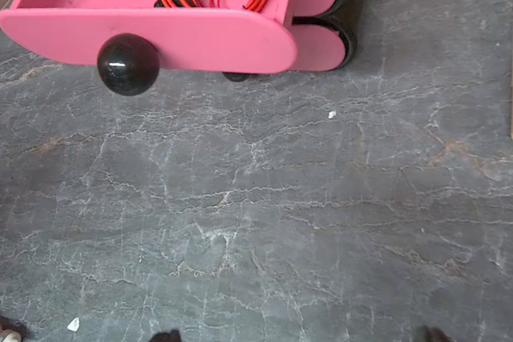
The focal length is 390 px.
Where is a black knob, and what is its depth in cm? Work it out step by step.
Position in the image: (129, 54)
Opposite edges: (109, 88), (146, 40)
Span in the image = sqrt((146 - 109)^2 + (88 - 40)^2) = 61 px
Actual span ≈ 3.0 cm
Distance = focal length * actual span / span in the image = 390 * 3.0 / 61 = 19.2 cm
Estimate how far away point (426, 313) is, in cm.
24.0
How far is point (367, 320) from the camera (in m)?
0.245
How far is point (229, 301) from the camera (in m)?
0.268
